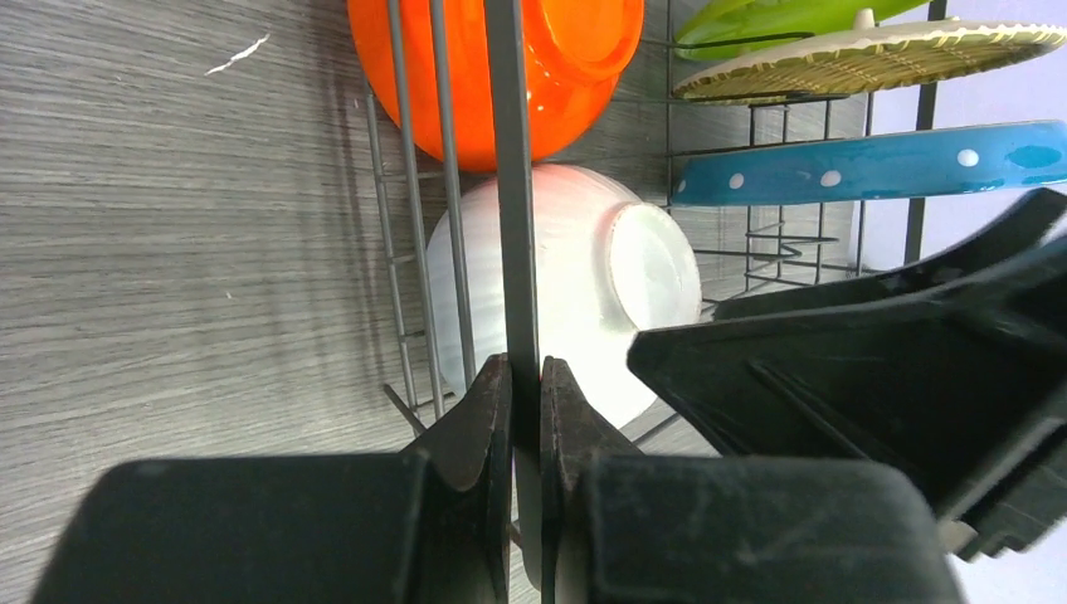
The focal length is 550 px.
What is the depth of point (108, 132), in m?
0.16
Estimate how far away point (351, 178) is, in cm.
21.1
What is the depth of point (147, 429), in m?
0.17
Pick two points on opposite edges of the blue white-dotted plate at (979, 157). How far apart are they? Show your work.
Physical span ≈ 2.7 cm
Edge pixels: (867, 137), (873, 197)
Apparent span = sqrt((873 - 867)^2 + (197 - 137)^2) = 60 px
